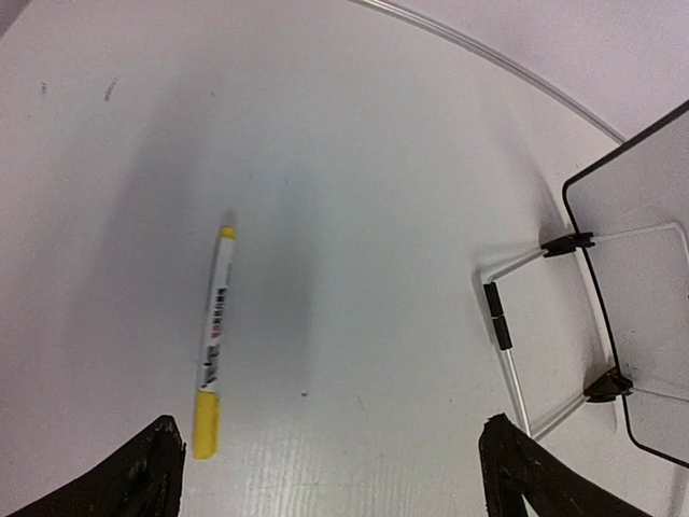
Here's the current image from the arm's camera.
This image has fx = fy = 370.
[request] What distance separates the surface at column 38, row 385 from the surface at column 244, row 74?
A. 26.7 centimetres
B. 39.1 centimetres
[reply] A. 26.7 centimetres
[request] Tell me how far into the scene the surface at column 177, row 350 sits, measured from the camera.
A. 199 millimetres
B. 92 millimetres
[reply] A. 199 millimetres
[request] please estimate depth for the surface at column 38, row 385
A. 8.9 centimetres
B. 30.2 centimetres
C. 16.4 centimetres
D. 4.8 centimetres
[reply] C. 16.4 centimetres
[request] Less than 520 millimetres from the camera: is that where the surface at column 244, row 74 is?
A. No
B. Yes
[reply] B. Yes
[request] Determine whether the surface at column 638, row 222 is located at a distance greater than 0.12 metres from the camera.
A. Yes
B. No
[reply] A. Yes
